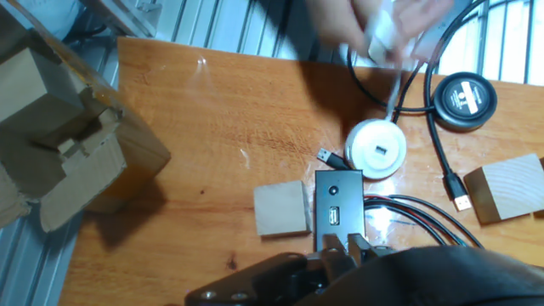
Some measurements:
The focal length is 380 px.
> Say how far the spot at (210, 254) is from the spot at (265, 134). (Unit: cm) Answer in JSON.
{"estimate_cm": 14.6}
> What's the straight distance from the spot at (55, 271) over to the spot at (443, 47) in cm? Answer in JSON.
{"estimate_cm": 50.9}
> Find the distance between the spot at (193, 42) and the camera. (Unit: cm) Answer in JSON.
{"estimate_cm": 49.1}
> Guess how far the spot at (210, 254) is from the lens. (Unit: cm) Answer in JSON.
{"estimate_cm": 42.0}
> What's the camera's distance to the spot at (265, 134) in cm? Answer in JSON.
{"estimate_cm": 44.1}
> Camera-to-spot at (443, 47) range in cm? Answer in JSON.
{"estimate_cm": 42.4}
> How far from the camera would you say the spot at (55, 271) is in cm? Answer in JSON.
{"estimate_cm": 44.9}
